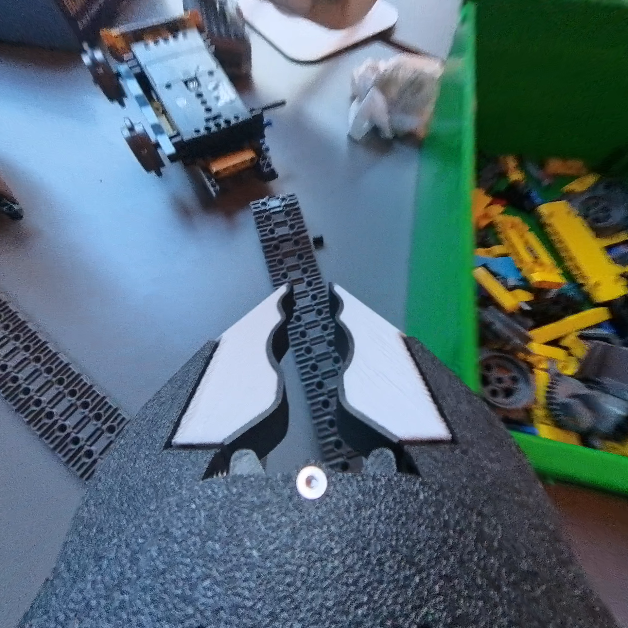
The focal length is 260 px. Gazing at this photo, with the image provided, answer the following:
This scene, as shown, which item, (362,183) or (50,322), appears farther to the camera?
(362,183)

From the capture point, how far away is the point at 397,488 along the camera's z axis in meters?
0.051

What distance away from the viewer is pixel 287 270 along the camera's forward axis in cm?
20.0

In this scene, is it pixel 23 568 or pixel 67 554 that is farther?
pixel 23 568

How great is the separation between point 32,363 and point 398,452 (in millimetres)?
235

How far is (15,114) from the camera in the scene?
0.268 m

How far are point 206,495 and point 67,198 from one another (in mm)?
299

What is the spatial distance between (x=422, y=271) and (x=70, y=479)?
0.245 m

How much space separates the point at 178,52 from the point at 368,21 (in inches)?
10.69

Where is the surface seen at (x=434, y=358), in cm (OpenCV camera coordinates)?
(4.1, 1.5, 8.9)

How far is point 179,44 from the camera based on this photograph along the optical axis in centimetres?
21.7

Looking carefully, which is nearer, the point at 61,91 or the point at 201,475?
the point at 201,475

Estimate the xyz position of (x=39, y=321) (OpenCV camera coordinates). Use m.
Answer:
(-0.198, 0.005, 0.189)

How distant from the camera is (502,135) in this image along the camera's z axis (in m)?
0.247

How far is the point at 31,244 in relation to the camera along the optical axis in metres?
0.213

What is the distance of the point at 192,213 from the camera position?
22.8 centimetres

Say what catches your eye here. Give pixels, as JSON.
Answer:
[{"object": "green bin", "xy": [442, 237]}]

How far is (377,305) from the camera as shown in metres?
0.201
